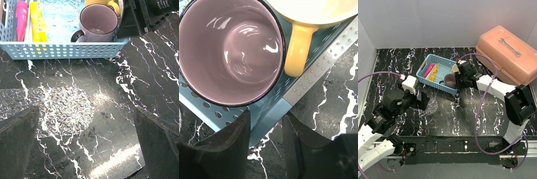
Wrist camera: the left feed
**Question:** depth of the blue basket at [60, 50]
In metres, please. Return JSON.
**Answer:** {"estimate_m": 0.377}

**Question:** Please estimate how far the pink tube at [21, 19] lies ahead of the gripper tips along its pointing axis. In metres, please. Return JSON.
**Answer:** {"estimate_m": 0.331}

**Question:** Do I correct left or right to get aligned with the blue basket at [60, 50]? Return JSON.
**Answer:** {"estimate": "left"}

